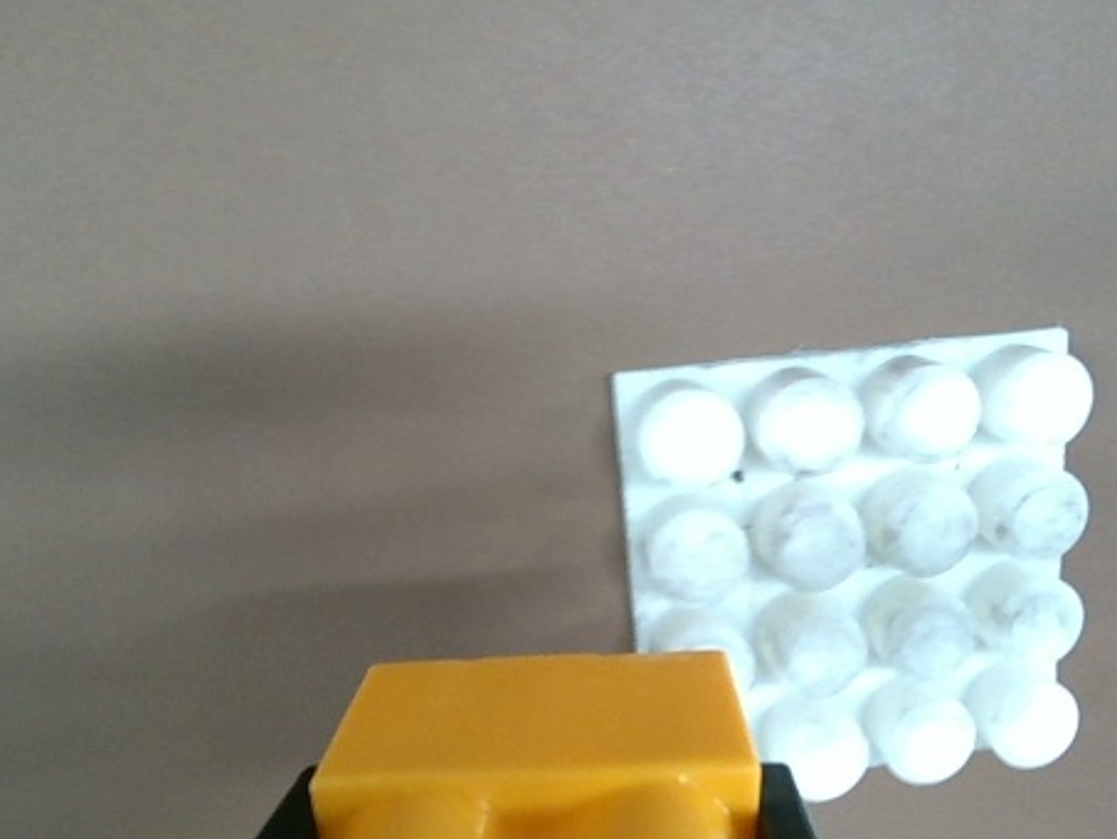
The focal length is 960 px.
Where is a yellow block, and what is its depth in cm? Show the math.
Position in the image: (560, 803)
Opposite edges: (321, 837), (753, 837)
Size in the image = 753 − 321 = 432 px
Real size ≈ 6.2 cm
Distance from the camera = focal length × real size / size in the image = 960 × 6.2 / 432 = 13.8 cm
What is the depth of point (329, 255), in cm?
23.9
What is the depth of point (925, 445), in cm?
24.5
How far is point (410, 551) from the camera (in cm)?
26.1
